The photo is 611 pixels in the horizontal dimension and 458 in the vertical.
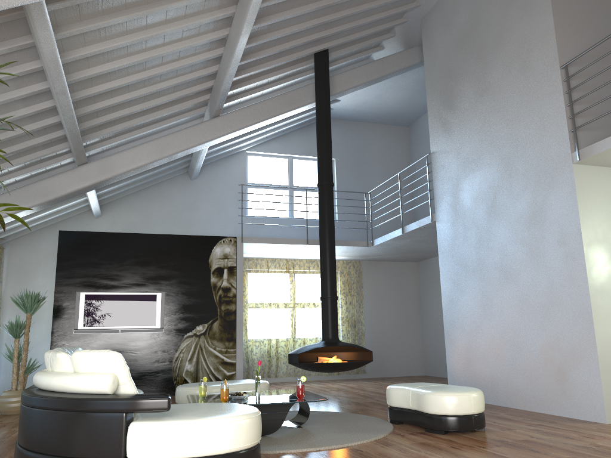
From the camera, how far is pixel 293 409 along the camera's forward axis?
6323mm

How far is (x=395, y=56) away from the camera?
904 centimetres

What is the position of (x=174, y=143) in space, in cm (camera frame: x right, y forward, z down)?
(-188, 758, -123)

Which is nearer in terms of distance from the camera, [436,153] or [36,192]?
[36,192]

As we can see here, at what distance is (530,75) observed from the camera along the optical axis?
5982 millimetres

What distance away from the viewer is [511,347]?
6116 millimetres

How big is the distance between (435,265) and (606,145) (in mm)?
6540

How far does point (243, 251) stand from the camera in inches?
400

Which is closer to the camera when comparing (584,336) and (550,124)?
(584,336)

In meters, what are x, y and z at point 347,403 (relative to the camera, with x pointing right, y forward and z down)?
(0.54, 6.85, 2.26)

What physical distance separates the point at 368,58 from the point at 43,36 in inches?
254

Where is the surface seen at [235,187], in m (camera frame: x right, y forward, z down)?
(-1.46, 11.14, -0.87)

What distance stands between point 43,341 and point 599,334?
877 cm

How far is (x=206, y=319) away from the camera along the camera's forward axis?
8.78 metres

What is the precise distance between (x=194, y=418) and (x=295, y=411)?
3156 millimetres

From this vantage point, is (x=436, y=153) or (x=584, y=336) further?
(x=436, y=153)

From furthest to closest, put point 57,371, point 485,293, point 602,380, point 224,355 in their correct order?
point 224,355 > point 485,293 > point 602,380 > point 57,371

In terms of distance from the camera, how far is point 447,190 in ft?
24.7

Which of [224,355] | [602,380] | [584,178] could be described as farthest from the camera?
[224,355]

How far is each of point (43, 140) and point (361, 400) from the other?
5241mm

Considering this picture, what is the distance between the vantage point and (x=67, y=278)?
827 centimetres

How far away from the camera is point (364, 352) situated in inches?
293

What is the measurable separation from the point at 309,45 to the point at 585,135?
397cm
